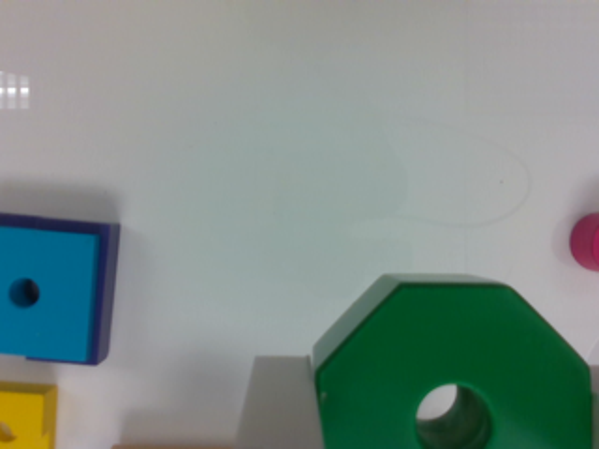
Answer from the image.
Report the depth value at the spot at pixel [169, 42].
Roughly 12.9 inches.
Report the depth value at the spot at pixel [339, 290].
Roughly 13.2 inches.
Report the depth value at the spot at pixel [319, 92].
Roughly 13.0 inches.
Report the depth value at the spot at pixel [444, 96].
Roughly 13.0 inches.
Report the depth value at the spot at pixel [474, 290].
Roughly 4.4 inches.
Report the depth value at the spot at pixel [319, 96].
Roughly 13.0 inches.
